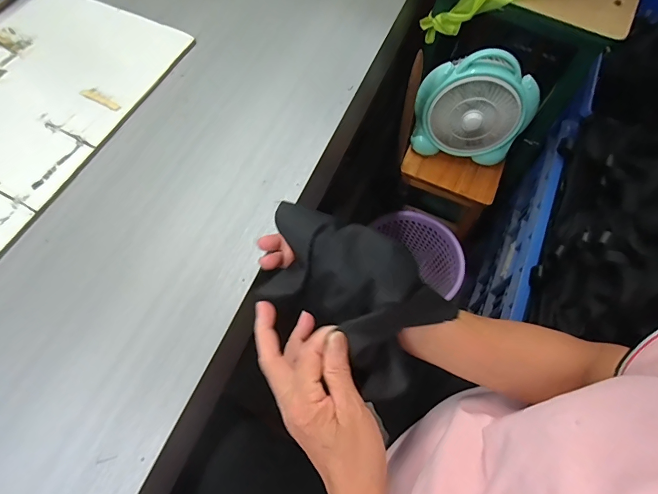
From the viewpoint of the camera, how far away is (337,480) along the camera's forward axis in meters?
0.28

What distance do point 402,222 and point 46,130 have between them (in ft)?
2.57

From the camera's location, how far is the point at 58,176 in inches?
20.52

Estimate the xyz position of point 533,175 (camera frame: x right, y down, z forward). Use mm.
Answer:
(526, -184, 1011)

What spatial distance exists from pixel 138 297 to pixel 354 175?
2.206 feet

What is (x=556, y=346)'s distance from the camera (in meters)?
0.37

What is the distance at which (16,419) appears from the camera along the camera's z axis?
401mm

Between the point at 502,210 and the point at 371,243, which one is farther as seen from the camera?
the point at 502,210

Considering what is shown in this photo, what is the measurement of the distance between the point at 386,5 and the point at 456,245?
56.4 cm

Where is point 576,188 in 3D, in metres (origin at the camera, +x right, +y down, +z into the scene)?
(0.491, -0.117, 0.779)

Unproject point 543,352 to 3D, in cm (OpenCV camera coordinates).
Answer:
(19.6, 9.7, 36.0)

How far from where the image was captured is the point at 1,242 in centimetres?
47.9

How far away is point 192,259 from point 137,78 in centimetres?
30.2

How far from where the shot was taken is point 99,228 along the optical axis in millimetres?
503

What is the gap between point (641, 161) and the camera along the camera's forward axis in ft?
2.44

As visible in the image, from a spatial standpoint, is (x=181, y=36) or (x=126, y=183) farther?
(x=181, y=36)

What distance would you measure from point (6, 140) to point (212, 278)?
352 mm

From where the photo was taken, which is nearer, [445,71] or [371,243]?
[371,243]

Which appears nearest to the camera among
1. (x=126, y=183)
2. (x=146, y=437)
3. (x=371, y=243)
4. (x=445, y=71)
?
(x=371, y=243)

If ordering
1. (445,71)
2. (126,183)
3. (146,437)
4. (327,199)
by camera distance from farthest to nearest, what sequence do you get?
(327,199) > (445,71) > (126,183) > (146,437)

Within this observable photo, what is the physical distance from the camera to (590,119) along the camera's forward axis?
877mm

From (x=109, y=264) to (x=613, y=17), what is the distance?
873 mm

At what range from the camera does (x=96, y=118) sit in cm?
55.5
